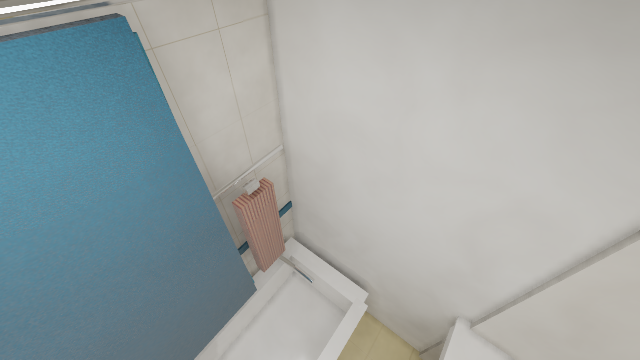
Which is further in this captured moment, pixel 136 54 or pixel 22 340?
pixel 22 340

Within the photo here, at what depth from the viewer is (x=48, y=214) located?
0.58 m

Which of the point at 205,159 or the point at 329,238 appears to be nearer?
the point at 205,159

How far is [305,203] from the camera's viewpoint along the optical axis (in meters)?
1.84

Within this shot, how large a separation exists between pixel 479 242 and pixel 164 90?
135.9cm

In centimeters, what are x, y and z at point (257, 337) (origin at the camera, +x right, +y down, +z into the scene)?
(-49.8, 125.6, 198.6)

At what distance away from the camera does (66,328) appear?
2.434ft

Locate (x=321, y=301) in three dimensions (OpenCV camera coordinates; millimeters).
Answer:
(13, 1061, 2175)

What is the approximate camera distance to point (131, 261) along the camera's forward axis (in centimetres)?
81.6

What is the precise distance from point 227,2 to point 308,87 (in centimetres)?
43.1

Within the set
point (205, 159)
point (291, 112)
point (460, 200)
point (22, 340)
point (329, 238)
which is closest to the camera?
point (22, 340)

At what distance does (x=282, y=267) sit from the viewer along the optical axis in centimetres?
208.3

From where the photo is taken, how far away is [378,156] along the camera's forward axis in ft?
3.70

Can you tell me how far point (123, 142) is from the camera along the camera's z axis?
2.087ft

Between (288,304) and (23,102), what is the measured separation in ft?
6.90

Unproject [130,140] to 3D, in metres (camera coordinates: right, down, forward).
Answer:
(-0.492, -0.103, 0.647)

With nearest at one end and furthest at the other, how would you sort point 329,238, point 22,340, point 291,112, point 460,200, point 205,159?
point 22,340, point 460,200, point 205,159, point 291,112, point 329,238

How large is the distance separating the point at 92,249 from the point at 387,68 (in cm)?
106.1

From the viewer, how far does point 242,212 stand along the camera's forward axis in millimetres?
1215

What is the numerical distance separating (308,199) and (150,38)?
1245 millimetres

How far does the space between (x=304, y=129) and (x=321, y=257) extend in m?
1.35

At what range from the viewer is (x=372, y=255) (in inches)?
66.23

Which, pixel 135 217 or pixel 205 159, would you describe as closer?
pixel 135 217
